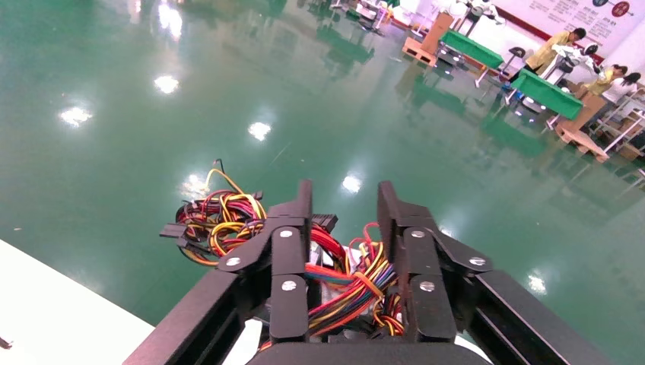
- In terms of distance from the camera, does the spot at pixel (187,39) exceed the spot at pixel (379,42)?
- no
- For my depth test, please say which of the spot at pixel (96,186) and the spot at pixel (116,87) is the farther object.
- I'd go with the spot at pixel (116,87).
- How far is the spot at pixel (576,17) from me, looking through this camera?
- About 6.64 m.
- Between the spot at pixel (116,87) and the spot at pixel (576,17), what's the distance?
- About 8.31 m apart.
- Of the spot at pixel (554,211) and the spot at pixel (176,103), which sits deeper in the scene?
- The spot at pixel (554,211) sits farther back.
